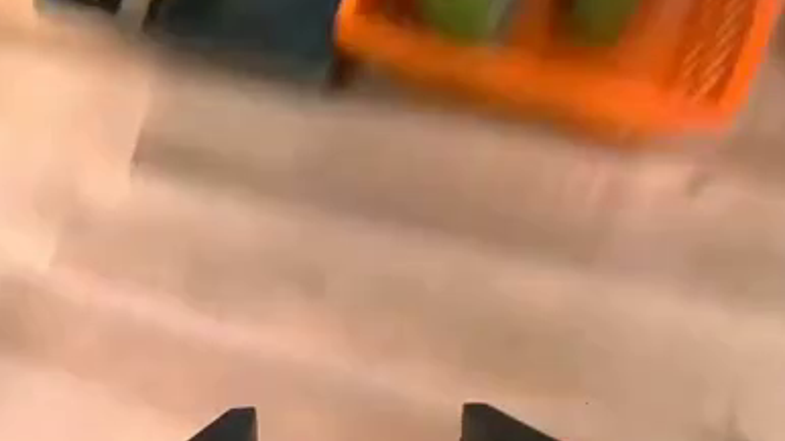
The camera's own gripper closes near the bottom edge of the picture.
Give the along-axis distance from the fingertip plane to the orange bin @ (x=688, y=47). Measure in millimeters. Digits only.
137
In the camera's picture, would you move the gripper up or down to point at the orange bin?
up
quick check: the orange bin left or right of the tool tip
right
